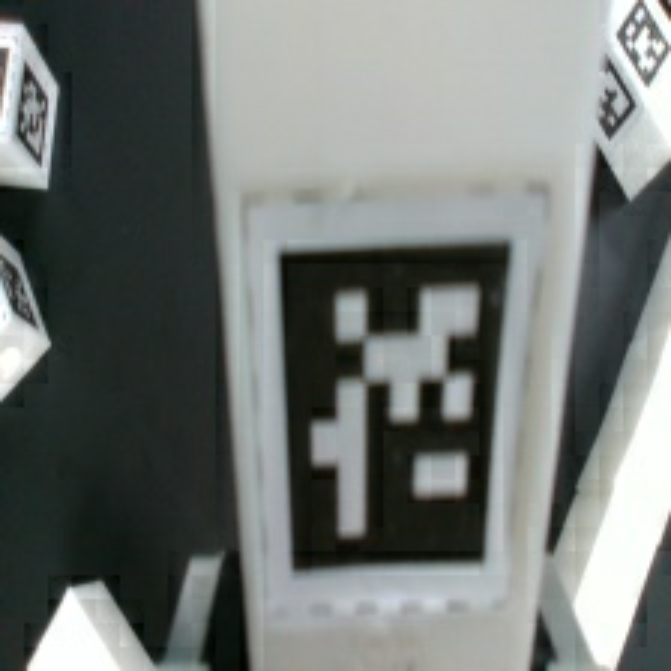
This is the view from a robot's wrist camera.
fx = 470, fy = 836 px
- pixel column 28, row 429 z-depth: 8.2 in
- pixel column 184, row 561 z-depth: 8.1 in
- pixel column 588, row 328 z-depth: 9.1 in
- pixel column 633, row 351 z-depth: 8.8 in
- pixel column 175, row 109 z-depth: 9.2 in
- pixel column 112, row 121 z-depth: 9.1 in
